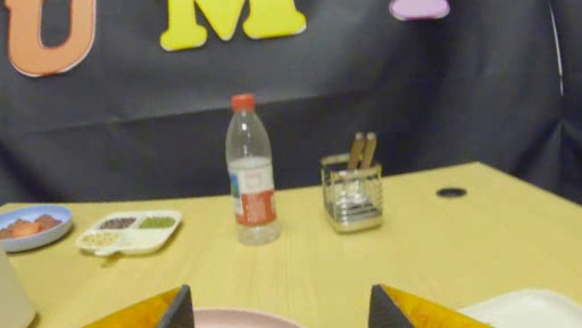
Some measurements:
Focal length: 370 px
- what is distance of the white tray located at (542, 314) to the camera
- The white tray located at (542, 314) sits about 232 mm away.
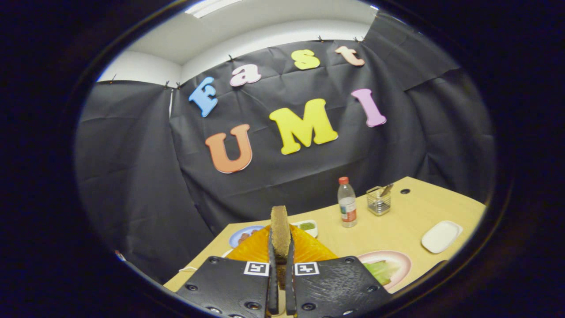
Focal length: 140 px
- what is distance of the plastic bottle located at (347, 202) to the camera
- The plastic bottle located at (347, 202) sits about 450 mm away.
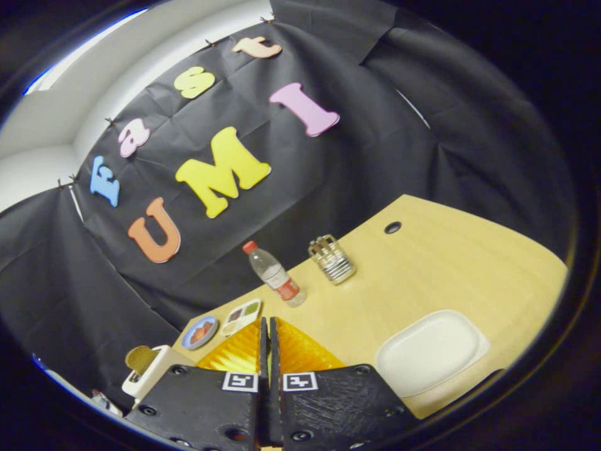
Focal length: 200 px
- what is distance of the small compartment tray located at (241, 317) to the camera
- The small compartment tray located at (241, 317) sits about 594 mm away.
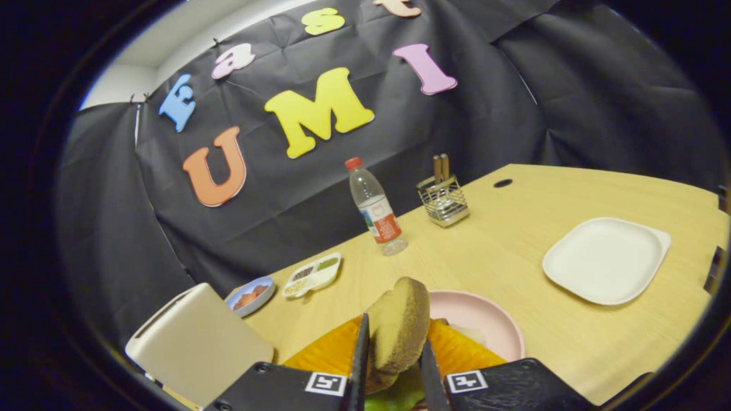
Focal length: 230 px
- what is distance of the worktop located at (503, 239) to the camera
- The worktop located at (503, 239) sits about 310 mm away.
